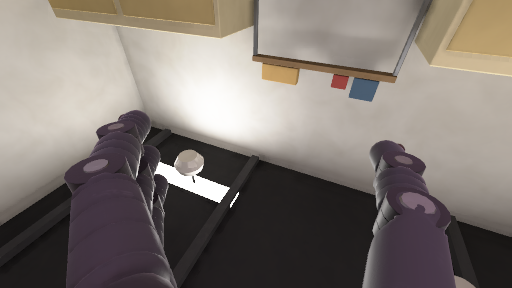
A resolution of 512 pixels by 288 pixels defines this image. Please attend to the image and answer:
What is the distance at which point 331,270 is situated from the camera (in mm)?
1855

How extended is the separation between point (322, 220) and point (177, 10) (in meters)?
2.251

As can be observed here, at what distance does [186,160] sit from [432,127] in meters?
2.320

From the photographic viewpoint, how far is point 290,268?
1862mm

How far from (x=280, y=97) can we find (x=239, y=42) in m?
0.687

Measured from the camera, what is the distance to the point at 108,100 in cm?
279.4

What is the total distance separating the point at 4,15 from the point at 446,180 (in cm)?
424.8

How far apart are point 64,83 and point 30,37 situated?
471mm

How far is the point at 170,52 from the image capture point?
252.1 cm

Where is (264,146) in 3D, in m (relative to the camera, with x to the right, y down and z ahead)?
(0.111, 0.033, 2.776)

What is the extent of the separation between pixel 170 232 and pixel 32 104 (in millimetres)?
1874

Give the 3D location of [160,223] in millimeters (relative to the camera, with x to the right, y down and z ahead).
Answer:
(-51, 42, 113)

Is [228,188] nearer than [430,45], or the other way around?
[430,45]

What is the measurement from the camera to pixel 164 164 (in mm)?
2776

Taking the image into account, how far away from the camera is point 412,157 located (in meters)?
0.112

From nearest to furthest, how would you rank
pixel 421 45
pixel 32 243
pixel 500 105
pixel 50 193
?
pixel 421 45 → pixel 500 105 → pixel 32 243 → pixel 50 193

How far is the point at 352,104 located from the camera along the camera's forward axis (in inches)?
79.10

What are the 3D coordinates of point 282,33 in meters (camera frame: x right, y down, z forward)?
(0.238, -0.992, 1.901)

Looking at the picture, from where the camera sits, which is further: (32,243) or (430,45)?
(32,243)

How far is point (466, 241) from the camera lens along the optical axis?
2082 mm

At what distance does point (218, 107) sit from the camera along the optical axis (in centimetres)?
271.1

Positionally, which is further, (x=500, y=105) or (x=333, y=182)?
(x=333, y=182)

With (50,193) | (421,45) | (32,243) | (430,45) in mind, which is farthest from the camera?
(50,193)
